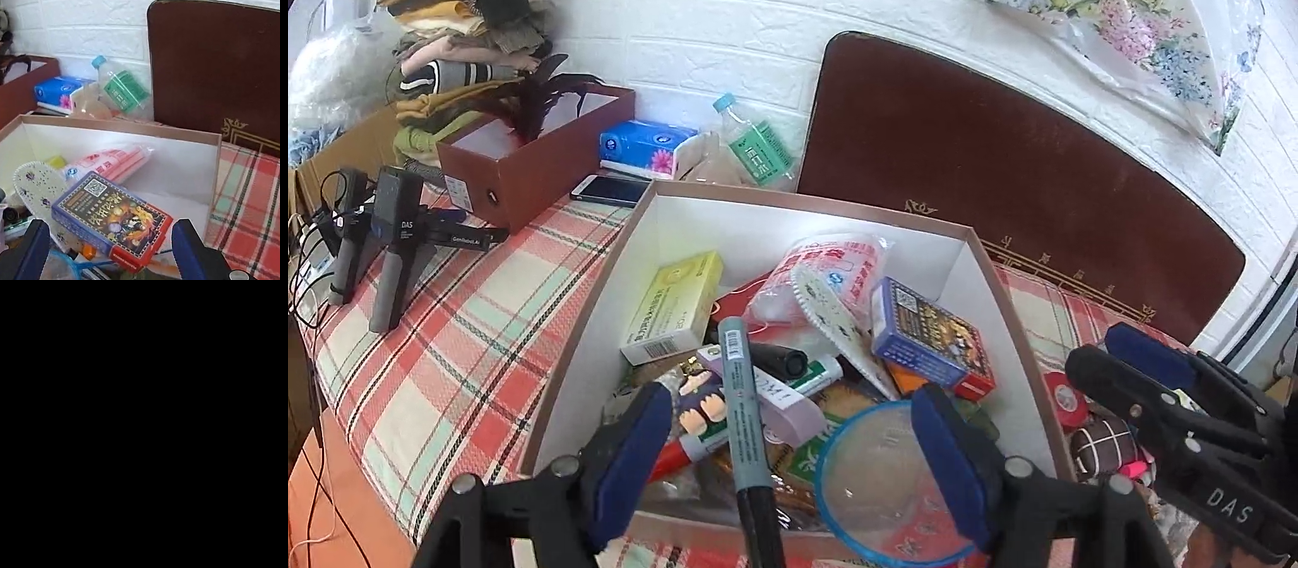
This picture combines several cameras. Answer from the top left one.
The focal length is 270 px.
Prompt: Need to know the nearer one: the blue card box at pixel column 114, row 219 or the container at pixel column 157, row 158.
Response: the blue card box

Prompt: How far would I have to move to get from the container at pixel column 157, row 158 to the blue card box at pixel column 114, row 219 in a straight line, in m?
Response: ~0.140 metres

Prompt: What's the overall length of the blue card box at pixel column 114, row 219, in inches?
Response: ~3.6 inches

